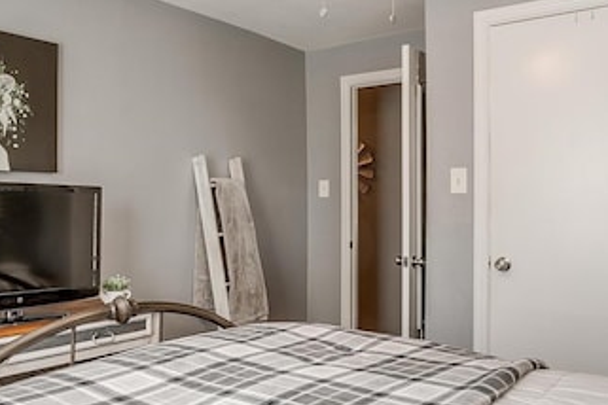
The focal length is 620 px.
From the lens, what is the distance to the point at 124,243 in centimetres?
322

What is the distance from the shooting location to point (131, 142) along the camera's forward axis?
10.7ft

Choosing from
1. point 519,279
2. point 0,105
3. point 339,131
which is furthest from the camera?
point 339,131

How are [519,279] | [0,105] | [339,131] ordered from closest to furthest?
[0,105], [519,279], [339,131]

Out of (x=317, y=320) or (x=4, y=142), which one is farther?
(x=317, y=320)

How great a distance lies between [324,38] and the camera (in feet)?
14.4

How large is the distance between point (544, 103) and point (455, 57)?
497 millimetres

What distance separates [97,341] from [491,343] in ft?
6.20

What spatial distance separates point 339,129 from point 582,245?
6.64 ft

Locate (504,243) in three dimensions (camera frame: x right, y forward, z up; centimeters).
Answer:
(96, 314, -20)

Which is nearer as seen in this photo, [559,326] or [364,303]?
[559,326]

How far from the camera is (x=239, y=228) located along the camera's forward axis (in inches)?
150

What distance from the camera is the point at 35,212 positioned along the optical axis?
8.16 feet

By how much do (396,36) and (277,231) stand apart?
1551 millimetres

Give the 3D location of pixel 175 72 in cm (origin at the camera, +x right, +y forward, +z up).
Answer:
(-76, 357, 76)

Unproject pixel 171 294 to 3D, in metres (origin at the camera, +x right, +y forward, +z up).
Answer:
(-0.77, 3.49, -0.53)

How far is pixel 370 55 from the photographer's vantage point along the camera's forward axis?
4.42 meters

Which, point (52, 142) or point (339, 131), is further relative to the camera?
point (339, 131)

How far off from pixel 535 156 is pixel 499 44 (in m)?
0.58

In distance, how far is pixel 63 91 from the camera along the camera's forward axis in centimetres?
291

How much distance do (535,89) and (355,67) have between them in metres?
1.65

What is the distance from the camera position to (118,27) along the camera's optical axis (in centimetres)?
320

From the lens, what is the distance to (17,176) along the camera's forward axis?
270cm
